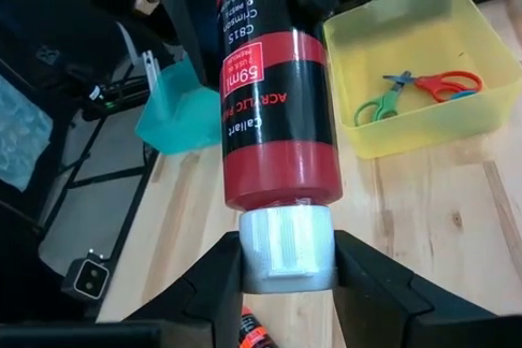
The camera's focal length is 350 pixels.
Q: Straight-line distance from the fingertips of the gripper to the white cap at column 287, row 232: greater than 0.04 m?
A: no
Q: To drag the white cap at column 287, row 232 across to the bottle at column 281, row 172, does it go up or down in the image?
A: up
